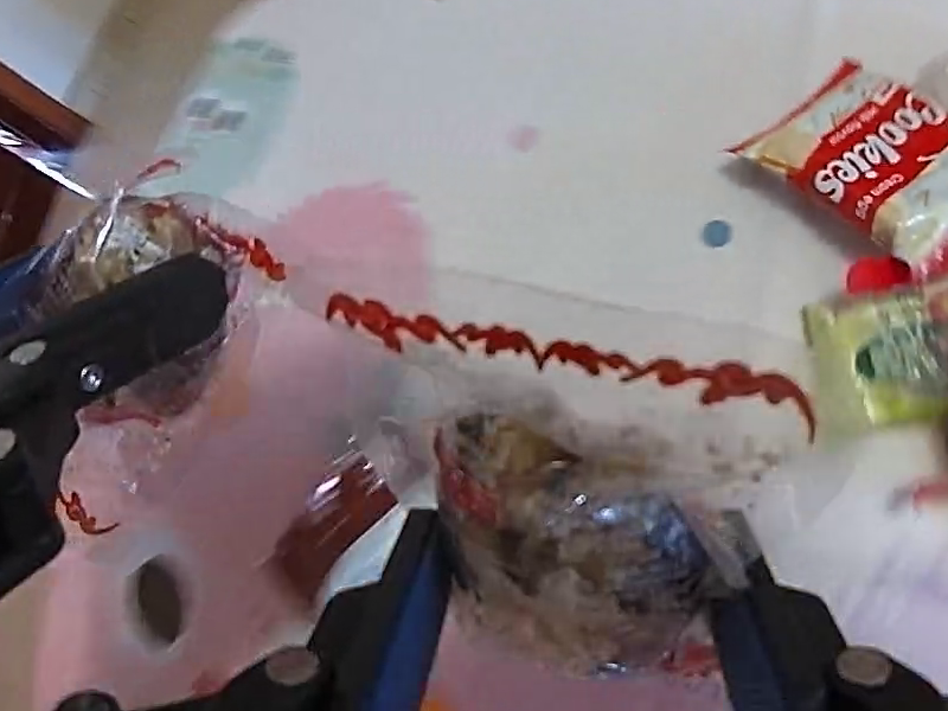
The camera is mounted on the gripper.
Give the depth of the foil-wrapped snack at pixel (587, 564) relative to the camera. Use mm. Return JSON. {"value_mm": 98}
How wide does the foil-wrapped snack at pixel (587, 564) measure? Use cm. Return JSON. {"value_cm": 4.2}
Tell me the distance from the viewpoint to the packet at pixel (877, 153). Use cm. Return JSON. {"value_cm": 20.8}
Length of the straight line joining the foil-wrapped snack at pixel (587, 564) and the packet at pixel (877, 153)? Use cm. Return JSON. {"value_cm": 17.0}
